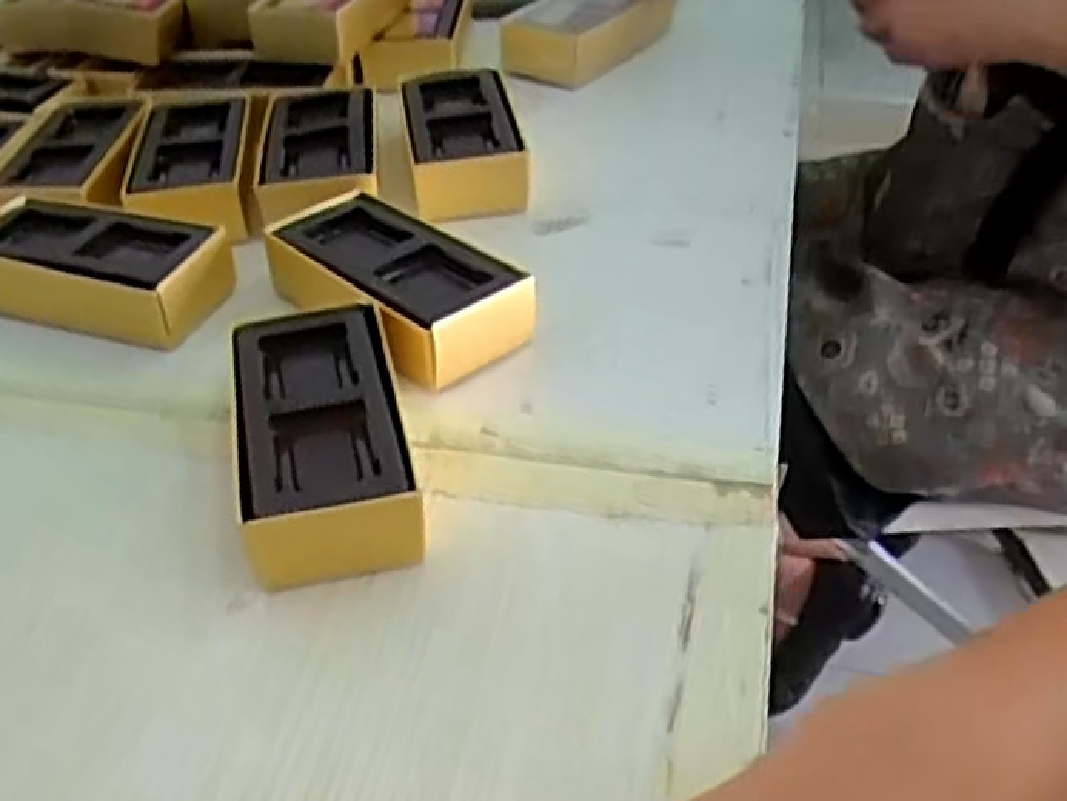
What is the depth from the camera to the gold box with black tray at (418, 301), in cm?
47.8
